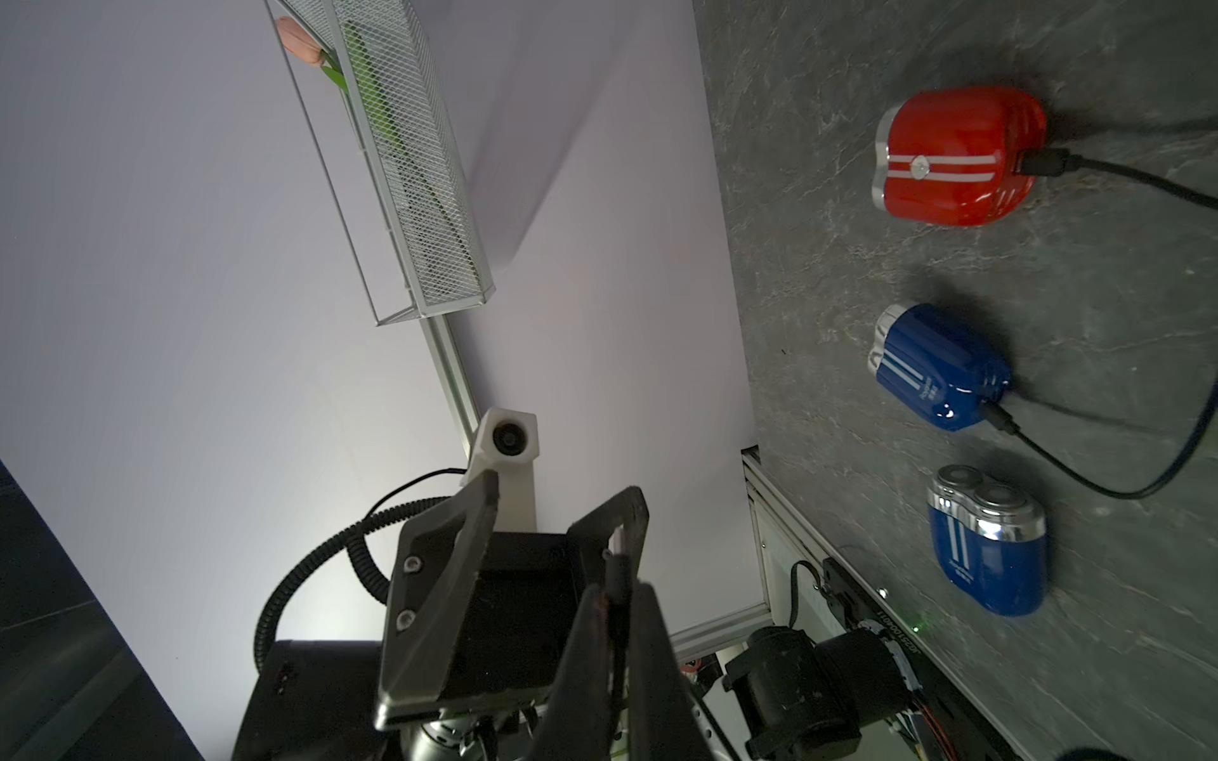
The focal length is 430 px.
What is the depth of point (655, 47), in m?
0.511
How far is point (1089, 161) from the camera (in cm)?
15.8
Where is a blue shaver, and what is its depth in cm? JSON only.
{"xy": [987, 521], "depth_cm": 22.4}
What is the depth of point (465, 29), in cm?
48.6
